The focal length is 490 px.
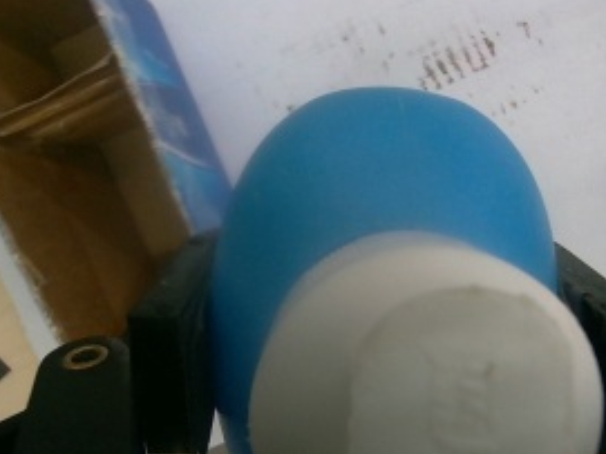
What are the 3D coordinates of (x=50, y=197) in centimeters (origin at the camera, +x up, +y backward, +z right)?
(1.9, -32.6, -16.7)

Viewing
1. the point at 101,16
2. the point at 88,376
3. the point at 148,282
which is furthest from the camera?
the point at 148,282

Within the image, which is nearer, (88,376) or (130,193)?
(88,376)

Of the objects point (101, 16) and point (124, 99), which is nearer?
point (101, 16)

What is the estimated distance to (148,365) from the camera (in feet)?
0.24

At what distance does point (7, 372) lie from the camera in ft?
1.57

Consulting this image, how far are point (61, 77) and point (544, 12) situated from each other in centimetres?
41.9

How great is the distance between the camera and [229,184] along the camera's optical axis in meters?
0.42

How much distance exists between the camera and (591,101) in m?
0.42

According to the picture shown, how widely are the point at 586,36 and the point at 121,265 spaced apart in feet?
1.42

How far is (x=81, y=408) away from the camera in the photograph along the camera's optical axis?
0.06 m

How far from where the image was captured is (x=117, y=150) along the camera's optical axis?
0.42m

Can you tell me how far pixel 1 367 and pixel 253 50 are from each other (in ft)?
1.27

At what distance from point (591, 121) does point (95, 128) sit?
1.361 feet

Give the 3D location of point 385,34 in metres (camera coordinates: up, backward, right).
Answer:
(0.165, -0.415, 0.071)

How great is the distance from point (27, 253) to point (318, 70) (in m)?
0.27

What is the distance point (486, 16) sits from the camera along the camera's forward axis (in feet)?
1.35

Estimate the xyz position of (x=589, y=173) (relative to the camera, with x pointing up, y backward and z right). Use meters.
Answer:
(0.048, -0.426, 0.257)

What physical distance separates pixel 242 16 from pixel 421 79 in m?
0.16

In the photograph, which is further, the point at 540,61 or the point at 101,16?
the point at 540,61

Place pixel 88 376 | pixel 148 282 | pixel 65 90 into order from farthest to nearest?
1. pixel 148 282
2. pixel 65 90
3. pixel 88 376

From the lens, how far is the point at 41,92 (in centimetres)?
37.8

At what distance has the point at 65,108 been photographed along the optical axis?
301mm
